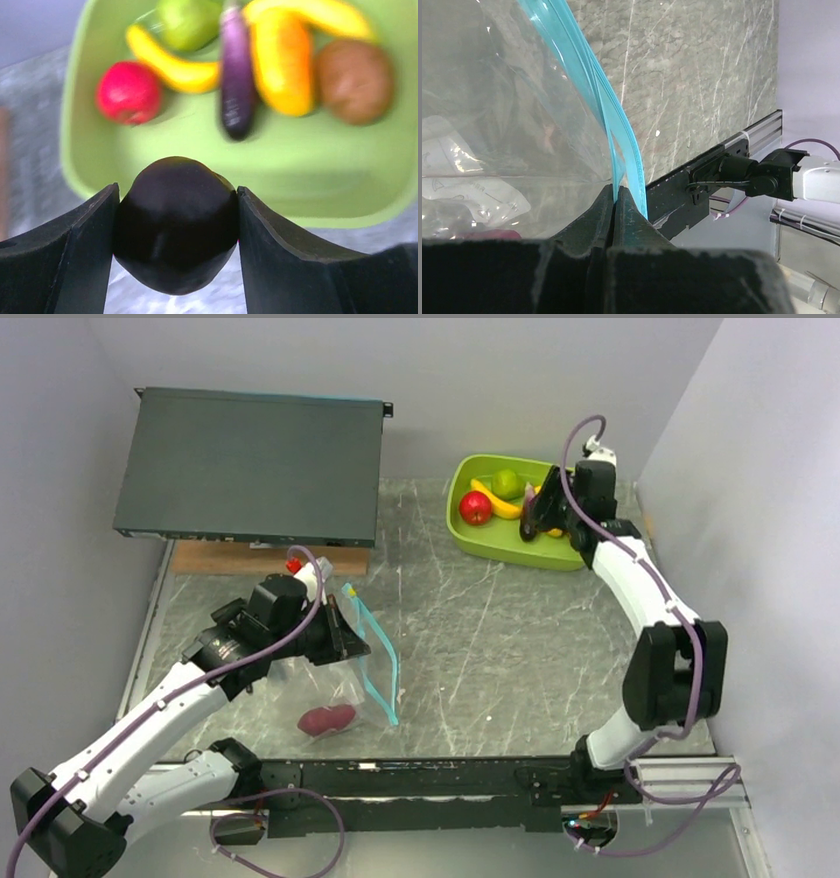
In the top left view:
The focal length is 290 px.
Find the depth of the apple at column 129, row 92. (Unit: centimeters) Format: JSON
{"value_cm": 32}
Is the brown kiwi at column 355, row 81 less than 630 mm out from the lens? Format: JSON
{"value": true}
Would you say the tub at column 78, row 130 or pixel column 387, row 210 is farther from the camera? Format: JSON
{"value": "tub at column 78, row 130"}
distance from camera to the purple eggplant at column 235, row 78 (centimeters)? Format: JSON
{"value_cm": 31}
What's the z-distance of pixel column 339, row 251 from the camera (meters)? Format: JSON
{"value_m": 0.07}
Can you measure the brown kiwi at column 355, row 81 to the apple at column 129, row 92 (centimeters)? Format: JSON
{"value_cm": 23}
